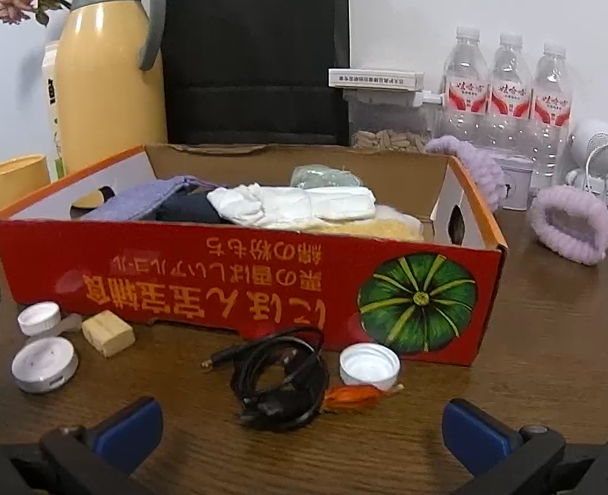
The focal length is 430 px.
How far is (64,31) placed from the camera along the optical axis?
1.348ft

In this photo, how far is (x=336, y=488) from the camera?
5.87 inches

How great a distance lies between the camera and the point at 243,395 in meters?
0.189

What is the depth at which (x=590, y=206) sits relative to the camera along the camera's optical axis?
0.332m

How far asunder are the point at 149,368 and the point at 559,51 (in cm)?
60.6

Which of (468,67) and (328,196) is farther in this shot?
(468,67)

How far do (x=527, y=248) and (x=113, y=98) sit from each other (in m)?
0.458

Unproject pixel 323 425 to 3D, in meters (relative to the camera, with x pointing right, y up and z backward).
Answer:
(0.009, -0.079, -0.181)

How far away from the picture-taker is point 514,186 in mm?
470

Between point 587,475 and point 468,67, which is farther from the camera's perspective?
point 468,67

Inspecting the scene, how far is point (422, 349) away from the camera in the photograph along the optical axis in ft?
0.705

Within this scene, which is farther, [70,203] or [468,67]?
[468,67]

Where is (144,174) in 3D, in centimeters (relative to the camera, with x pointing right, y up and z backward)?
(-16.9, 8.1, -43.4)

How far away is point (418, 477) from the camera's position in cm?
15.2

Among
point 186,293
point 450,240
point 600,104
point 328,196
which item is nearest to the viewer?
point 186,293

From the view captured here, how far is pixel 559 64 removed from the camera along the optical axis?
479 mm

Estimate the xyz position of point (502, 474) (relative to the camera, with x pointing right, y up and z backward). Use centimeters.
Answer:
(3.7, -4.1, -6.5)

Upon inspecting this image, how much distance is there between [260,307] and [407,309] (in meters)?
0.076

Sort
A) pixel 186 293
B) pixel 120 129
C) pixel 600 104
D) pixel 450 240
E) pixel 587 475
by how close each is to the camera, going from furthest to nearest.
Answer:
pixel 600 104
pixel 120 129
pixel 450 240
pixel 186 293
pixel 587 475

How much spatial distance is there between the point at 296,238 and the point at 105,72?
1.182ft

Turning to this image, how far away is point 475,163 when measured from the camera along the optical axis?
0.399 metres

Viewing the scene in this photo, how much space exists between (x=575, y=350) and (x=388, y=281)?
142 millimetres

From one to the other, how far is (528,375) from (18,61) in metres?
1.012
